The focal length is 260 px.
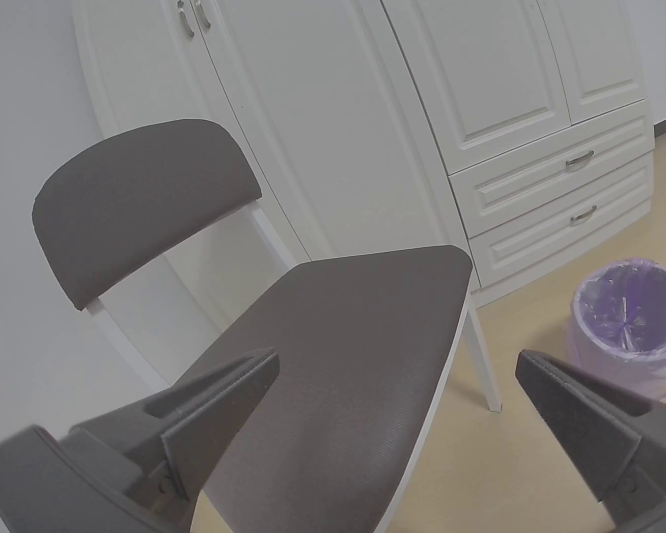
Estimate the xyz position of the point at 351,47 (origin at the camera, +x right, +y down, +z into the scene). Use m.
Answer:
(0.017, -0.458, 0.446)

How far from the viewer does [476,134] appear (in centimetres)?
50.6

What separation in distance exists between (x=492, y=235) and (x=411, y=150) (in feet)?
1.067

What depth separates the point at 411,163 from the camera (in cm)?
55.7

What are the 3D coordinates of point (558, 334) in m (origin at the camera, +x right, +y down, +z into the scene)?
(0.565, 0.202, 0.521)

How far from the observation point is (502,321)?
2.191 feet

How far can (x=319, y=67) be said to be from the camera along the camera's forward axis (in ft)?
1.555

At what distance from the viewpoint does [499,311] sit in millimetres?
700

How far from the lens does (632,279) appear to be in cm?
29.7

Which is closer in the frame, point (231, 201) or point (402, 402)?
point (402, 402)

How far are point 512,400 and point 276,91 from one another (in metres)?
0.872

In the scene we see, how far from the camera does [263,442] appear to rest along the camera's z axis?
216mm

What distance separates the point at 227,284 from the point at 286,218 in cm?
26.7

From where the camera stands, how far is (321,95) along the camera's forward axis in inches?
19.82

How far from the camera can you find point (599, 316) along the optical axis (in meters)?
0.332

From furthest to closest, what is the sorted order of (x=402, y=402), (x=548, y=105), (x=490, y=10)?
(x=548, y=105), (x=490, y=10), (x=402, y=402)

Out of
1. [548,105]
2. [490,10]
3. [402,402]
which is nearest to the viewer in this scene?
[402,402]

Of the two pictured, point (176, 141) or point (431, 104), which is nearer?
point (176, 141)

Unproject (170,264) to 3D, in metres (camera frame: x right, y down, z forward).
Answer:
(-0.478, 0.005, 0.746)

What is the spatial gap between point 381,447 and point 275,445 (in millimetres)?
93

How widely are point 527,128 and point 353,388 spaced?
2.241 feet

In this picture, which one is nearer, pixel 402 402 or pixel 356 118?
pixel 402 402

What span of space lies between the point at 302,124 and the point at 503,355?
2.476 feet
